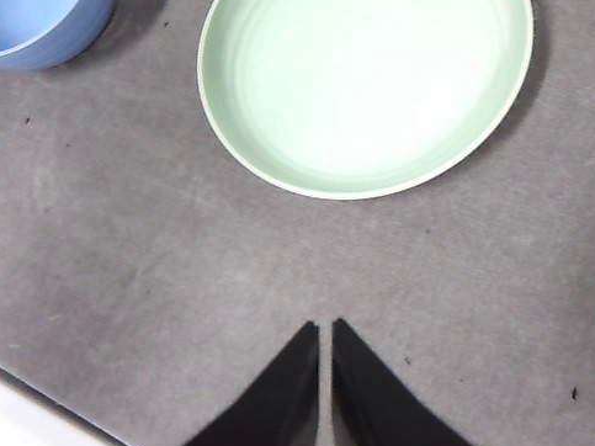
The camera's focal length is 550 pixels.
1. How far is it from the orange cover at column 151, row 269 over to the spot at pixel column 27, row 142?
I can't tell, because I don't see any orange cover.
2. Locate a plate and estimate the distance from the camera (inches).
column 365, row 49, 13.9 in
